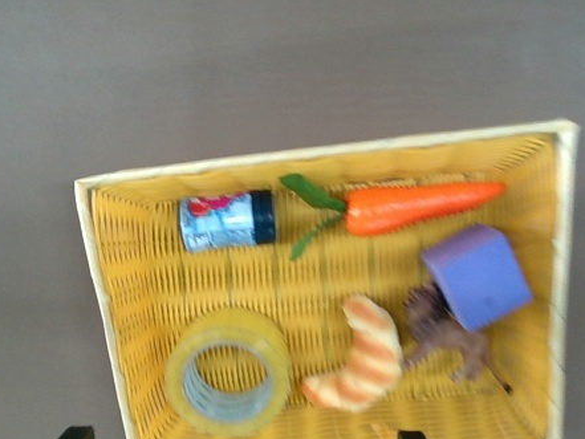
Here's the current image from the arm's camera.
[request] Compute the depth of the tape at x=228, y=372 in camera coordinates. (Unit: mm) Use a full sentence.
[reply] Looking through the camera, the tape at x=228, y=372 is about 500 millimeters away.
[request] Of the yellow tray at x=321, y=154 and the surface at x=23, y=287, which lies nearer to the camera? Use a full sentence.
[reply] Between the yellow tray at x=321, y=154 and the surface at x=23, y=287, the one that comes first in depth is the yellow tray at x=321, y=154.
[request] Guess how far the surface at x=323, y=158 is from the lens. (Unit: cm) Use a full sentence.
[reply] The surface at x=323, y=158 has a depth from the camera of 40.3 centimeters.
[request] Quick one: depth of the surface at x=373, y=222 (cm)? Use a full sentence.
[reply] The depth of the surface at x=373, y=222 is 43.4 centimeters.
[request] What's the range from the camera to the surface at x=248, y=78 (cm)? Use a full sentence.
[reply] In this image, the depth of the surface at x=248, y=78 is roughly 45.1 centimeters.
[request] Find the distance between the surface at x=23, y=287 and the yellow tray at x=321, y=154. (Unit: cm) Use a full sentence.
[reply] Taking depth into account, the surface at x=23, y=287 and the yellow tray at x=321, y=154 are 31.9 centimeters apart.
